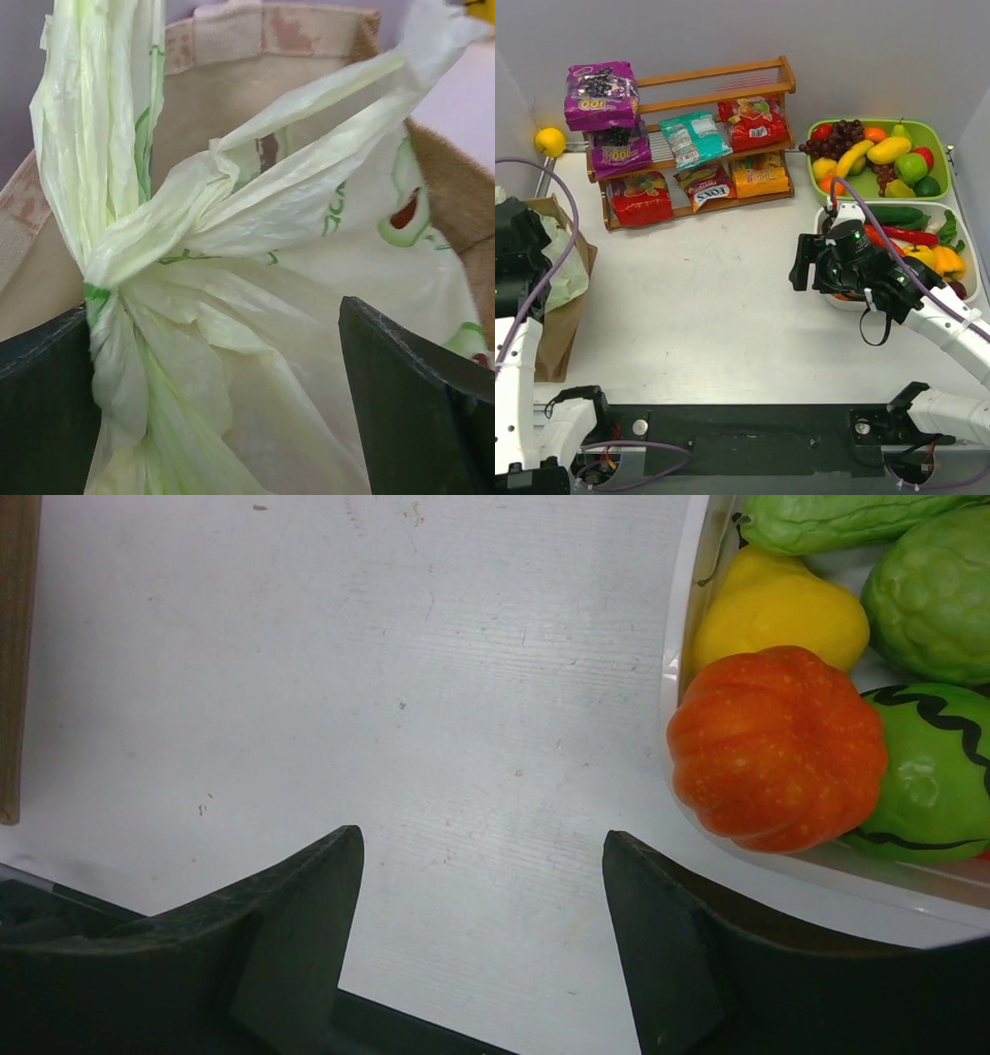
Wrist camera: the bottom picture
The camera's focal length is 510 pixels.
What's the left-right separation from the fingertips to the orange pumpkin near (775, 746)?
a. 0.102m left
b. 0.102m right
b.
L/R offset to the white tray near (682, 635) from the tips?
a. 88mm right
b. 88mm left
a.
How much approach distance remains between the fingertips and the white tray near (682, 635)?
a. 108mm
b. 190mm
a.
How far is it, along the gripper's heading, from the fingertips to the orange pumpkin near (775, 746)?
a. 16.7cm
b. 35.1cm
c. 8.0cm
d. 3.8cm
d.
